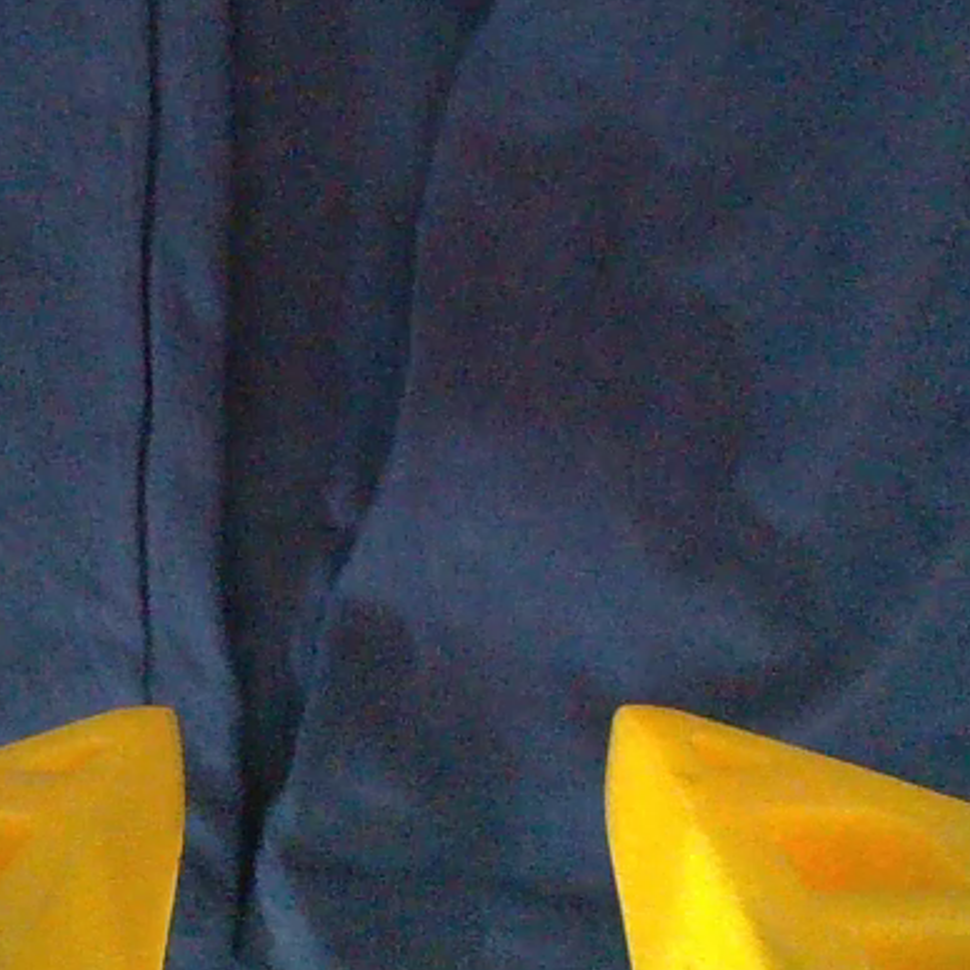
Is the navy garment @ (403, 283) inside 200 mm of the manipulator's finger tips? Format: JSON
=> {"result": true}
